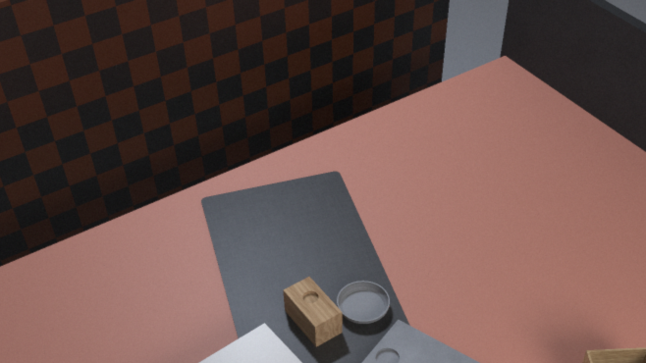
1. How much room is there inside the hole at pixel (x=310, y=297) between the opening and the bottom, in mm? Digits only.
5
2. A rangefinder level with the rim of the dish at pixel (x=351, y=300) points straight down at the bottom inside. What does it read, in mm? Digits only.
11
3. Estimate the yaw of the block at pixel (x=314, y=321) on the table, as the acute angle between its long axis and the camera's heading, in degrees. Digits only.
33
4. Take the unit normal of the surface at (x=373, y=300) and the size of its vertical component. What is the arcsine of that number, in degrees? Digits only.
90
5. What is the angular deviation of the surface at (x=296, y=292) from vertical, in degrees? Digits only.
89
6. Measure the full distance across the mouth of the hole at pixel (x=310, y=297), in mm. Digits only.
20
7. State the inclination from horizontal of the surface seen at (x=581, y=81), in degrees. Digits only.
90
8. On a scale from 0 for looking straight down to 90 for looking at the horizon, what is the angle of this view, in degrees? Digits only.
48
